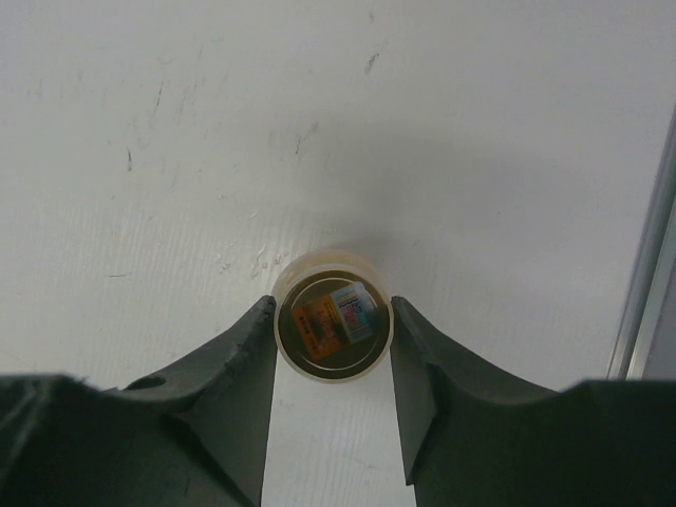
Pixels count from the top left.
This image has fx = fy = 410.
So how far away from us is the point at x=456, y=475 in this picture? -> 2.7 in
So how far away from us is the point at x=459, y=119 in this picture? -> 8.9 in
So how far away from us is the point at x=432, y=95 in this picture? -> 8.9 in
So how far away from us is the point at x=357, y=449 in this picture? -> 9.3 in
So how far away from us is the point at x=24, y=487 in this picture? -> 1.3 in
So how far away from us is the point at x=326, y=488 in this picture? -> 9.3 in
